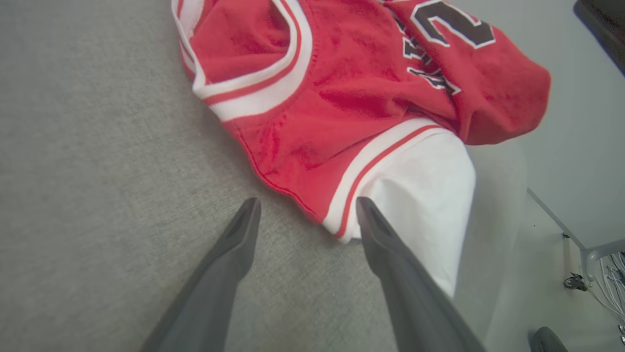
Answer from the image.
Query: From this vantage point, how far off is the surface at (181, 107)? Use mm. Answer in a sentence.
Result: The surface at (181, 107) appears at a camera distance of 134 millimeters.
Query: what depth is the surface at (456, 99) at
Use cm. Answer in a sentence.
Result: The surface at (456, 99) is at a depth of 15.5 centimeters.
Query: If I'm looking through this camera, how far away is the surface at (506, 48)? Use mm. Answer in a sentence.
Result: The distance from the camera to the surface at (506, 48) is 168 millimeters.
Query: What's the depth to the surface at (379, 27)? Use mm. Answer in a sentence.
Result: In camera coordinates, the surface at (379, 27) has a depth of 151 millimeters.
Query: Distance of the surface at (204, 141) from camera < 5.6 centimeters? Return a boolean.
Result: false
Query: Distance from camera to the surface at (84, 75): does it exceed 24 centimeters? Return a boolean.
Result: false
